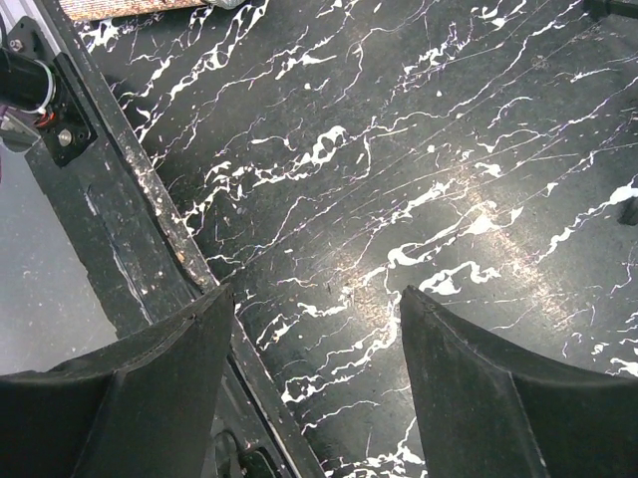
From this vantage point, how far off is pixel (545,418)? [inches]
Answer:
Maybe 2.1 in.
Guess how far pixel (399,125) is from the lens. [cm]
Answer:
Maybe 35.8 cm.
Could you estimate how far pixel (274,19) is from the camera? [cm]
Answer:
Estimated at 39.5 cm.
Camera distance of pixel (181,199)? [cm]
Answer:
43.6 cm.
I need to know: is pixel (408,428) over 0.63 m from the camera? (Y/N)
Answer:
N
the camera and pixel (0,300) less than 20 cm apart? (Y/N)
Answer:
N
